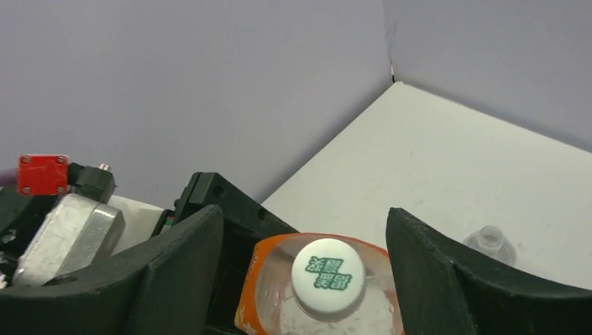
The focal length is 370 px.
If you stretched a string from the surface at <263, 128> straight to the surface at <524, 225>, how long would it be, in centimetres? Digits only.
53.7
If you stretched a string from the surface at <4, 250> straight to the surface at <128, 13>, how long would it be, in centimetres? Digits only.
42.1
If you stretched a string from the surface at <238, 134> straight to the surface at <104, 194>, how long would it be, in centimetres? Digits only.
57.7
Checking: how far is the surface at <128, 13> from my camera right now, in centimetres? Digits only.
52.3
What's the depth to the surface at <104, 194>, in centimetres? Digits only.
17.7
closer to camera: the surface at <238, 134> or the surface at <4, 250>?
surface at <4, 250>
